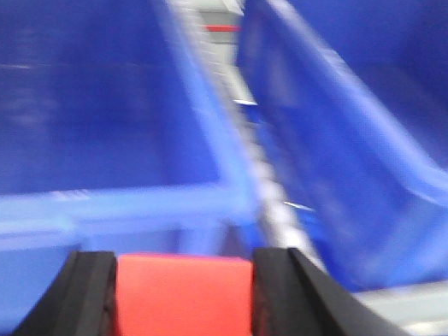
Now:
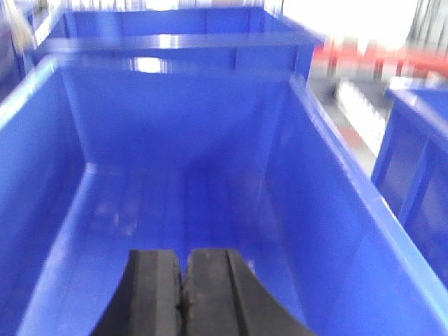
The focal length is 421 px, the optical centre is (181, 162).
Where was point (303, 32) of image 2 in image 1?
out of view
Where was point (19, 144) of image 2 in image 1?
out of view
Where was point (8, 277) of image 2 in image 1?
out of view
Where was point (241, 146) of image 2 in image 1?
[107, 33]
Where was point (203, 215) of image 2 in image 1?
[72, 105]
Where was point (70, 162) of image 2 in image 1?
out of view
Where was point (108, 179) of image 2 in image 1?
out of view
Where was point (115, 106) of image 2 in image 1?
out of view
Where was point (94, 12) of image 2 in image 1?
out of view
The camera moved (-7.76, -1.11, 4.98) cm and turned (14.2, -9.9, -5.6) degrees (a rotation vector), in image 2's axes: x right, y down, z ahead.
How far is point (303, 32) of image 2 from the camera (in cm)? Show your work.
In image 1: out of view, so can't triangulate
Depth by eye ≈ 77.9 cm
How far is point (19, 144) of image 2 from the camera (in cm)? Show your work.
In image 1: out of view, so can't triangulate
Depth by eye ≈ 45.2 cm
